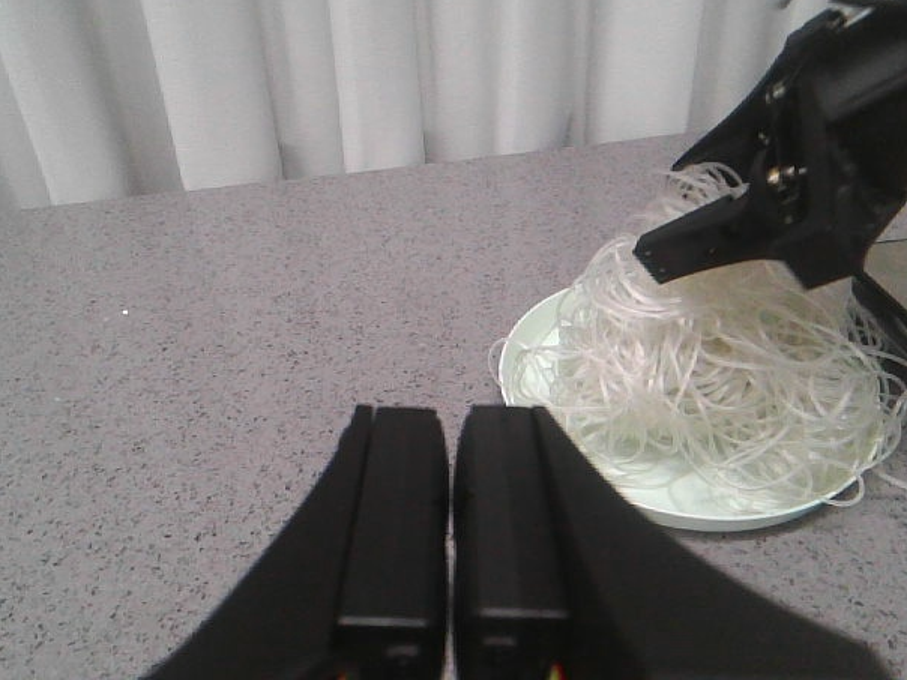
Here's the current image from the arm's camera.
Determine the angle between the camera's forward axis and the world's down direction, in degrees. 52°.
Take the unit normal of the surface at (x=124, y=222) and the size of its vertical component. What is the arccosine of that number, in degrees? 0°.
